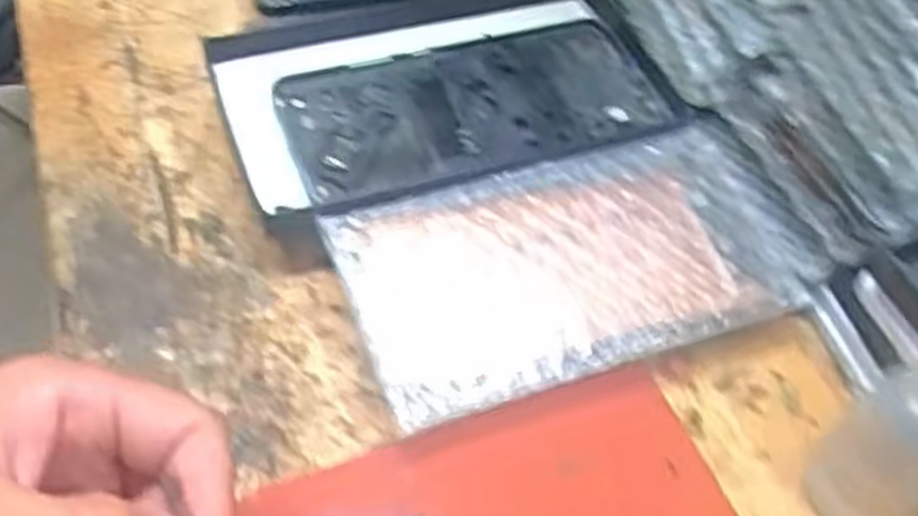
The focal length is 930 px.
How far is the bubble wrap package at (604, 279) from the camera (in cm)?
35.9
